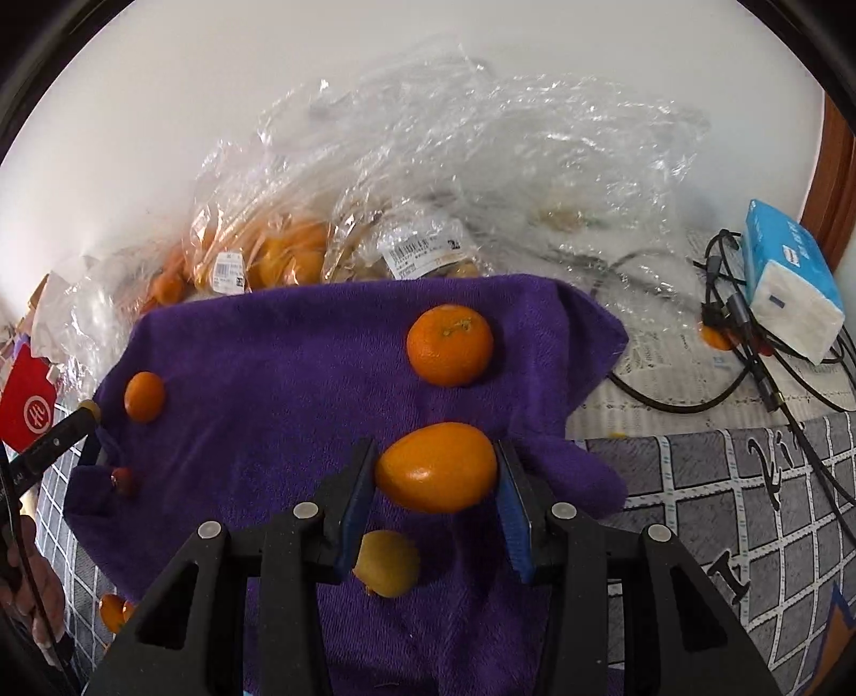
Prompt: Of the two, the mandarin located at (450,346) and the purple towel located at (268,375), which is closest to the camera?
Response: The mandarin.

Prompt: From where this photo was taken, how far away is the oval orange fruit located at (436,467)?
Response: 9.4 cm.

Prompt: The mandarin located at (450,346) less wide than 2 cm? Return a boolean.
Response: False

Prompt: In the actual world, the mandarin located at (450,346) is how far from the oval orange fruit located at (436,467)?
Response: 6.6 cm.

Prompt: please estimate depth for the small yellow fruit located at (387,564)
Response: 10.1 cm.

